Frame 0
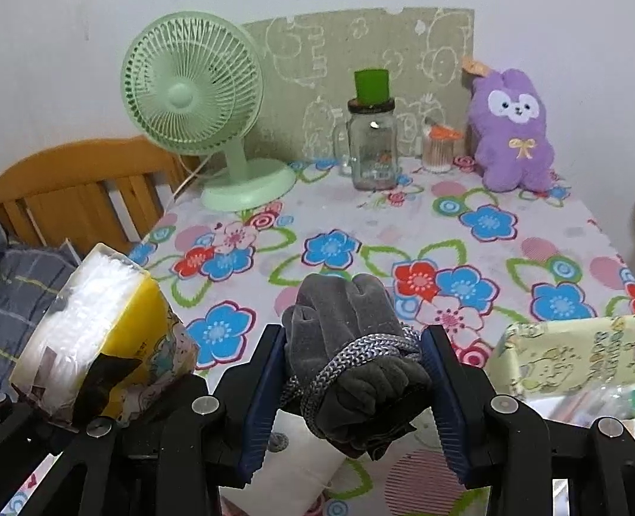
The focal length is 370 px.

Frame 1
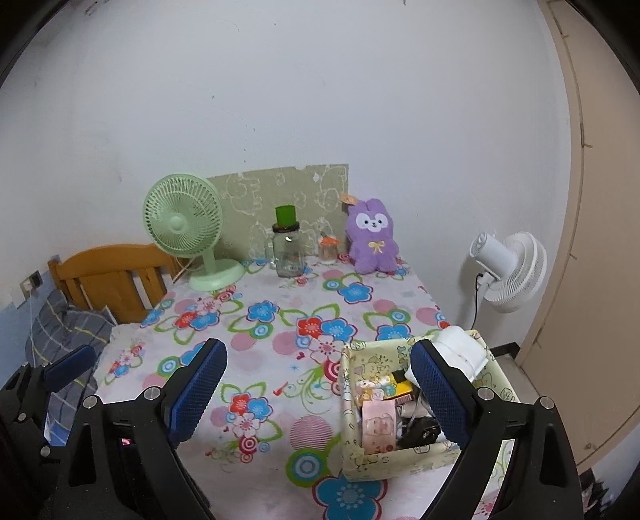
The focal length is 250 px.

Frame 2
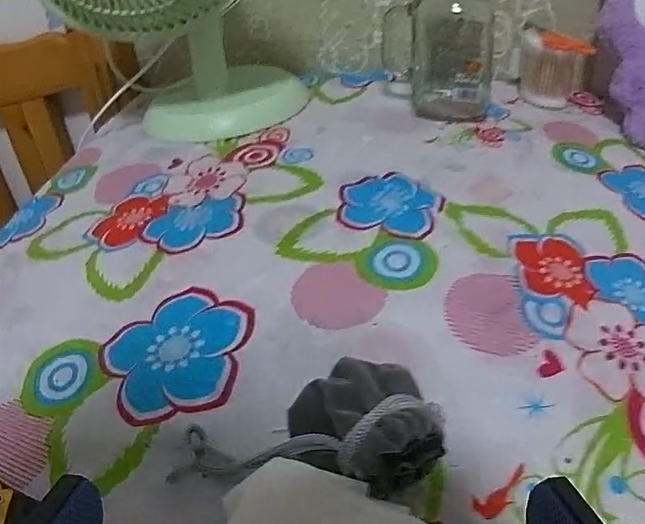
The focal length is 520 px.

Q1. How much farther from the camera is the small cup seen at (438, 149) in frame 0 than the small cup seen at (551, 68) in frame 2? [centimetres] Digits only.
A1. 10.0

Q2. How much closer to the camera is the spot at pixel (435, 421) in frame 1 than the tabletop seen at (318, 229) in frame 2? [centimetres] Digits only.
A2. 12.2

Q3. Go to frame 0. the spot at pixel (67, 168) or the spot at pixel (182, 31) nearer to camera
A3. spot at pixel (182, 31)

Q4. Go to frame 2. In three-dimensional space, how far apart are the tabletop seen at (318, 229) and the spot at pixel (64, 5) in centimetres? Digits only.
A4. 29.1

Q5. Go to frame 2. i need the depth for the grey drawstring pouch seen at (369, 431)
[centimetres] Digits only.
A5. 18.0

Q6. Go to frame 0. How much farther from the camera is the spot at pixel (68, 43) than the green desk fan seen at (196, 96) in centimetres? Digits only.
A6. 16.7

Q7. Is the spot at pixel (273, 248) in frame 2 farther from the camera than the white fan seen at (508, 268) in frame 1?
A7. no

